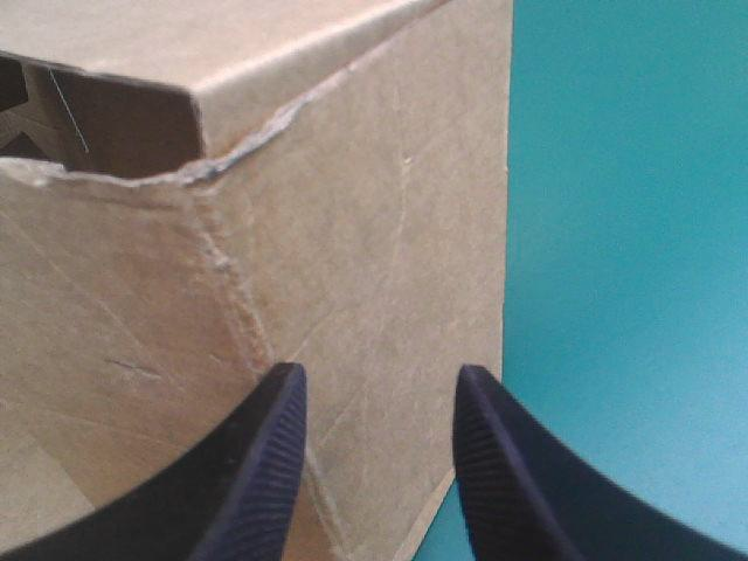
With the smooth teal-green cover at x=627, y=304 as reference, answer right or left: where is the box at x=278, y=189 in the image?
left

Down or up in the picture: which way must the box at x=278, y=189 go to end up at the smooth teal-green cover at x=627, y=304?
down

i need to know: does the smooth teal-green cover at x=627, y=304 go farther from the camera or closer to the camera when it's moved to the box at x=278, y=189?
closer

